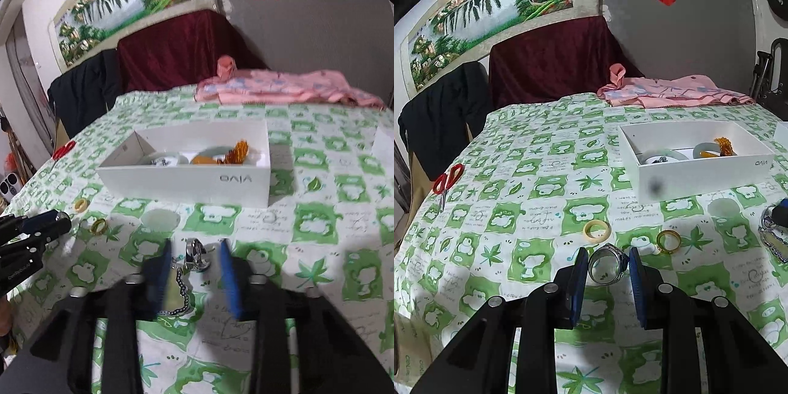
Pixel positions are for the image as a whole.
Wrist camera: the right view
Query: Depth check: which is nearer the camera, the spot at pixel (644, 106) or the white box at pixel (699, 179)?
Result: white box at pixel (699, 179)
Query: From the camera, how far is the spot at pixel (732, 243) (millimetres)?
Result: 123
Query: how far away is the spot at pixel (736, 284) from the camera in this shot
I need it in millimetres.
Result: 97
